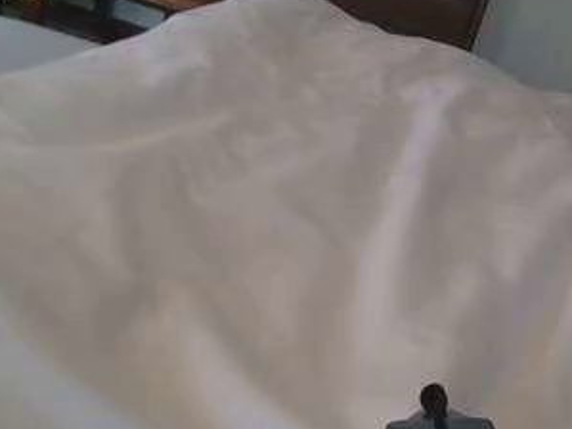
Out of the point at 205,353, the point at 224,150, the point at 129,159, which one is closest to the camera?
the point at 205,353

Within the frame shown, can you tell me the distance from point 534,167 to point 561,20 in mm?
2828

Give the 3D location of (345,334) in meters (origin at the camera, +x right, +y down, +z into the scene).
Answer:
(0.028, 0.055, 0.343)

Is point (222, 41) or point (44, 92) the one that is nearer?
point (44, 92)

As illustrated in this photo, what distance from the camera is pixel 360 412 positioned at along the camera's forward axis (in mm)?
277

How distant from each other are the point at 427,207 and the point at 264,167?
0.384 feet

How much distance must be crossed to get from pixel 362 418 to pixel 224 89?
0.40 m

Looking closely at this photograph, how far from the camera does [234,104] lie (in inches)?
23.84

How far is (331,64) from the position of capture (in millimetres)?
992

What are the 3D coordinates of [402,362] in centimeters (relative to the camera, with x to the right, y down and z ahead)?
(5.1, 6.4, 32.0)

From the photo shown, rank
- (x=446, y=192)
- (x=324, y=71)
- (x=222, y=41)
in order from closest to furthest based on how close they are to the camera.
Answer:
(x=446, y=192), (x=222, y=41), (x=324, y=71)

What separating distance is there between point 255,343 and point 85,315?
0.224 feet

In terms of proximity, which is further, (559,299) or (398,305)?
(559,299)

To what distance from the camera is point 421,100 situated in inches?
34.61

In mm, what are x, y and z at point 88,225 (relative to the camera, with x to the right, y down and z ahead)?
(-86, 5, 351)

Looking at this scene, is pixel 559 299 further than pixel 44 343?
Yes

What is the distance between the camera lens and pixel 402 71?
1.05 meters

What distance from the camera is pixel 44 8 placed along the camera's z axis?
279.2cm

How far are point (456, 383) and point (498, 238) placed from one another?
0.692 ft

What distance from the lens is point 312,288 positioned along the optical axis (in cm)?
37.6

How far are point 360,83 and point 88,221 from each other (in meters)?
0.63

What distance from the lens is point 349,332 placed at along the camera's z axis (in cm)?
34.5

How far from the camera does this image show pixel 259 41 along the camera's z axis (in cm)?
93.0
